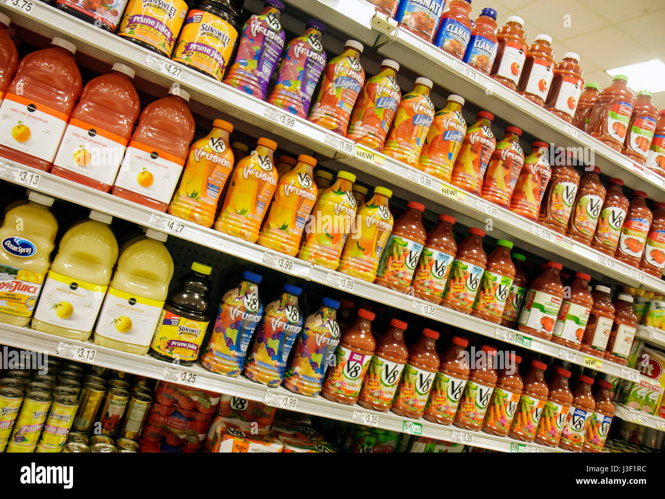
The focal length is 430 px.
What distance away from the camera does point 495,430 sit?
2.22 m

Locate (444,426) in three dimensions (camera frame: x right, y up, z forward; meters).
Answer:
(0.54, -0.85, 2.07)

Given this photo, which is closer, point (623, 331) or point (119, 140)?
point (119, 140)

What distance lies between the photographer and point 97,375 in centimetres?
182

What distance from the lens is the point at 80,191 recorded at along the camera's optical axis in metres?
1.42

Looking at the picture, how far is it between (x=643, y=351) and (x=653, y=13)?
2.55m

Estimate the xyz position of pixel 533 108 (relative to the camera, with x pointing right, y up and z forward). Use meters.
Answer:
(0.97, 0.68, 2.08)

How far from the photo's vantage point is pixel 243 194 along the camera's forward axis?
1.70 metres

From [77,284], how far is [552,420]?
2.38 m

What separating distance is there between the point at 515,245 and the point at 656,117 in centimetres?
111

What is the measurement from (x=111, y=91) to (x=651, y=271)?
298 cm

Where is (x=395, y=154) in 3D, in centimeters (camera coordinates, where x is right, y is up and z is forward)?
(28, 43, 192)

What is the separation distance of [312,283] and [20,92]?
1450 millimetres

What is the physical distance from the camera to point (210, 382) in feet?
5.40

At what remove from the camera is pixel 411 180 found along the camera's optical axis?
6.09 ft

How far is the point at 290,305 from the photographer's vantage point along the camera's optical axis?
6.05 feet

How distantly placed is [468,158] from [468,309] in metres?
0.73

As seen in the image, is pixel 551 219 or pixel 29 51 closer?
pixel 29 51

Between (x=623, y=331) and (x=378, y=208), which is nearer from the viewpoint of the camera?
(x=378, y=208)

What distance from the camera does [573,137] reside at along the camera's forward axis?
7.18 feet

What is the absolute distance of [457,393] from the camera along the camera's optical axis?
2122 millimetres
